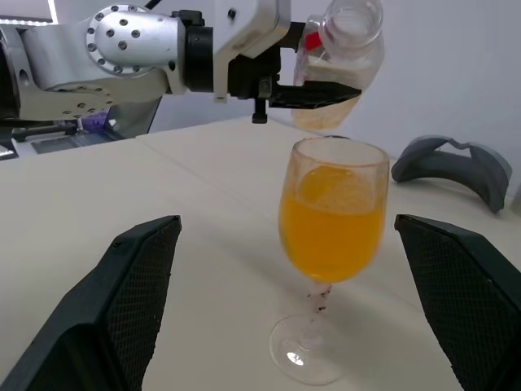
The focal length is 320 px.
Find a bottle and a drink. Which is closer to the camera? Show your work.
Bottle: pixel (340, 46), depth ≈ 21.7 cm
Drink: pixel (334, 212), depth ≈ 17.5 cm
Compare the depths: 17.5 < 21.7
Closer: drink
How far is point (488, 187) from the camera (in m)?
0.473
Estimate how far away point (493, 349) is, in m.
0.062
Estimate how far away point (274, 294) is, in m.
0.315
